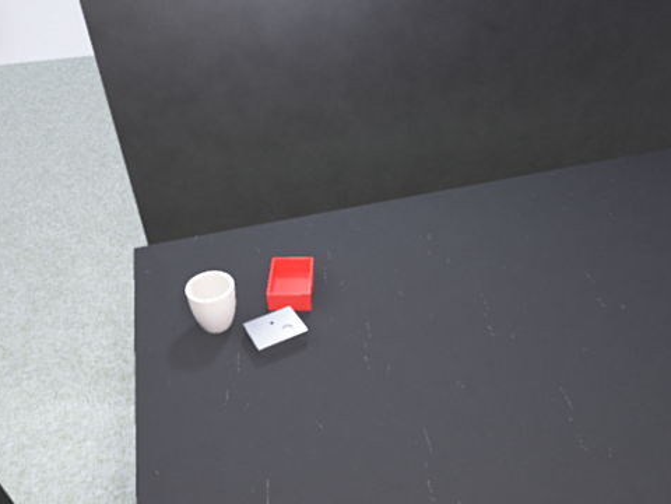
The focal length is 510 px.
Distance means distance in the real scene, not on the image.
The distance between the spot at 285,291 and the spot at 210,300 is 121 mm.
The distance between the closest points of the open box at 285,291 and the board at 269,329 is 12 mm.
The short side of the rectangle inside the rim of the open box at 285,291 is 49 mm.
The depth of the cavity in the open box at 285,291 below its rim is 23 mm.
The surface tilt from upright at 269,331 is 89°.
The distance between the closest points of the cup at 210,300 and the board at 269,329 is 18 mm.
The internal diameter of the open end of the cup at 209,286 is 47 mm.
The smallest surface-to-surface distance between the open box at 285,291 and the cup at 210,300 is 39 mm.
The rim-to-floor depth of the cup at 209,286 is 54 mm.
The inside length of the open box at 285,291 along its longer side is 70 mm.
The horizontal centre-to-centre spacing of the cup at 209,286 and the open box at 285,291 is 105 mm.
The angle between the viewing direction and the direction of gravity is 54°.
